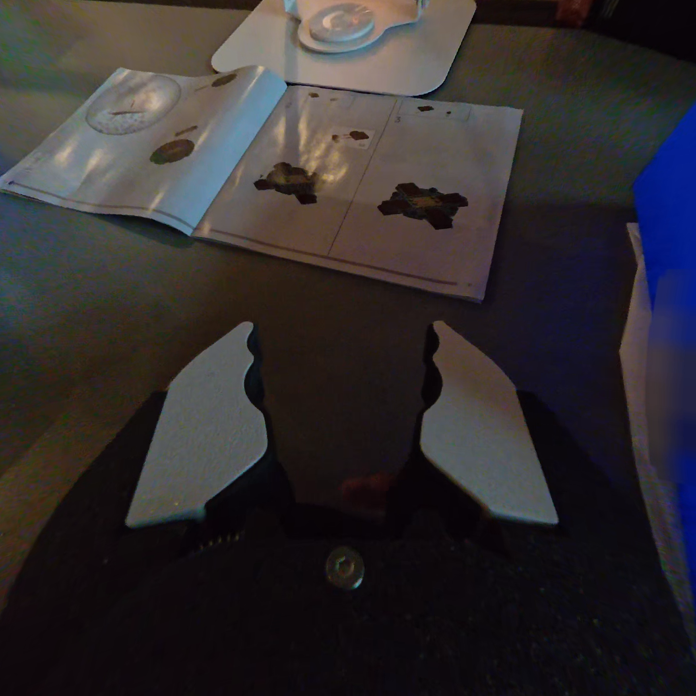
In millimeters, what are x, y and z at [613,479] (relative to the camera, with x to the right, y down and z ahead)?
(115, 57, 139)

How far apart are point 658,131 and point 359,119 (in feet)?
0.681

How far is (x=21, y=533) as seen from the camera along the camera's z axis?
15.4 centimetres

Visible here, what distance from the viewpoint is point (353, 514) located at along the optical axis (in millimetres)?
144

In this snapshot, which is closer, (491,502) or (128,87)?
(491,502)

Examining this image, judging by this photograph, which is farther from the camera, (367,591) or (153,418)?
(153,418)

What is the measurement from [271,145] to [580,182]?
22.1cm

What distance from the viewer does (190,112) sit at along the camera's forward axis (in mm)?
271

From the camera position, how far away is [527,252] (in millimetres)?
189

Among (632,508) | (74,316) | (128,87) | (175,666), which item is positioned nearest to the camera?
(175,666)

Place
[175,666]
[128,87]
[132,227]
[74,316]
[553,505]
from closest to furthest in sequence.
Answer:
[175,666] < [553,505] < [74,316] < [132,227] < [128,87]

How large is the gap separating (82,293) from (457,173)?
26.4 centimetres

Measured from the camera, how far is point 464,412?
0.083 metres

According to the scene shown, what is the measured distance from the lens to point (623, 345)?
0.159 m

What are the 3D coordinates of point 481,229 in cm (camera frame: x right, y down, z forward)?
(8.3, -7.4, 19.9)

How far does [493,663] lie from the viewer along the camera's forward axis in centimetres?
4.1

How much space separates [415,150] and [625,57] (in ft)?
0.627

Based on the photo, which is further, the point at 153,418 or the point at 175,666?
the point at 153,418

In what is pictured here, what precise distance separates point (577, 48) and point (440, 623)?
399 mm

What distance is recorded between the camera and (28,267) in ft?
0.736

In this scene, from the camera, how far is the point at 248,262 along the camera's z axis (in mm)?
207

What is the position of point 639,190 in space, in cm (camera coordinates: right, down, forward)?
(16.3, -8.8, 17.9)

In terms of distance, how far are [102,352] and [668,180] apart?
0.317m
